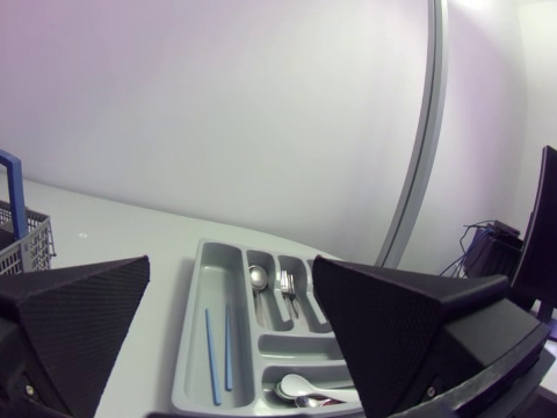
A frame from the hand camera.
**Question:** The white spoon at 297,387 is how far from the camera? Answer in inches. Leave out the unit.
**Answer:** 10.6

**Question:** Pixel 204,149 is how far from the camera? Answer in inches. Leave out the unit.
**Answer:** 28.7

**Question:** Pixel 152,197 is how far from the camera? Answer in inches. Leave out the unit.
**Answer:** 28.8

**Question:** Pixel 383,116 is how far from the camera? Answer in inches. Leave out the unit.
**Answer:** 32.8

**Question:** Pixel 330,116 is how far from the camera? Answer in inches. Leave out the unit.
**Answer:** 31.1

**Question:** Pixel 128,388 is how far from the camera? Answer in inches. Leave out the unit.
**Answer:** 7.8

